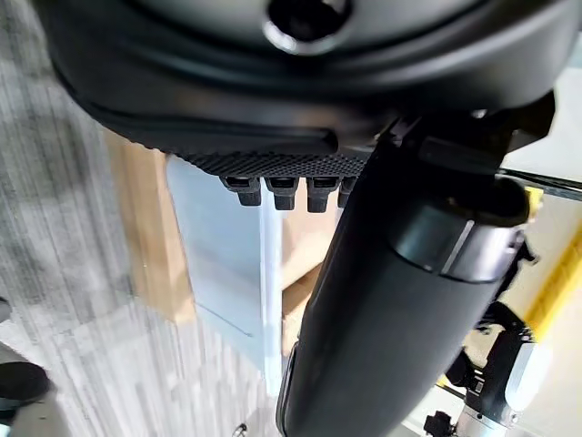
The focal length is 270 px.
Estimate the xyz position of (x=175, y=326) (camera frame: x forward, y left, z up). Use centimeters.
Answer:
(88.0, 40.9, -30.7)

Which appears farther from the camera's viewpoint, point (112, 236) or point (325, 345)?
point (112, 236)

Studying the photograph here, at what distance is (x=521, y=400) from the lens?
1.046 ft

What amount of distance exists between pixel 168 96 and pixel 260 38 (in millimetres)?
19

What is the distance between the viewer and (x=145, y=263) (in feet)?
2.16

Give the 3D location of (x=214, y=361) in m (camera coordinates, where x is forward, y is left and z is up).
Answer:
(1.106, 0.357, -0.527)

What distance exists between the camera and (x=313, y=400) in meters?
0.07

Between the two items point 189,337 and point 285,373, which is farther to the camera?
point 189,337

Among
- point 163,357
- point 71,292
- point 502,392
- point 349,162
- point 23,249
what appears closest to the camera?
point 349,162

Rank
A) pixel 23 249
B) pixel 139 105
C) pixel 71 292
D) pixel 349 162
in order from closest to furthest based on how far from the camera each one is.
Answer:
pixel 139 105
pixel 349 162
pixel 23 249
pixel 71 292

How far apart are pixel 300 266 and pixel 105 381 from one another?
62.5cm

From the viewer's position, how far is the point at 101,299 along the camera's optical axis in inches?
26.43

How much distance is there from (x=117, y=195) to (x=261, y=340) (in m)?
0.45

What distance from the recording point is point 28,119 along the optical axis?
475mm

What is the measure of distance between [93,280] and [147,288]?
11.4 cm

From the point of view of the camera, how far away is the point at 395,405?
68 millimetres

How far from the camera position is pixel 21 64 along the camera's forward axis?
44.6 centimetres

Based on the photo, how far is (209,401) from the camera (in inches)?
46.06

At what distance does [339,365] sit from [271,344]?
18.52 inches

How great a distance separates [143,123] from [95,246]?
0.72 meters

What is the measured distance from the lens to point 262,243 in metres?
0.39

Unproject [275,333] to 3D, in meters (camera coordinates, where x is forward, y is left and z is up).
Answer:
(0.488, 0.049, -0.183)
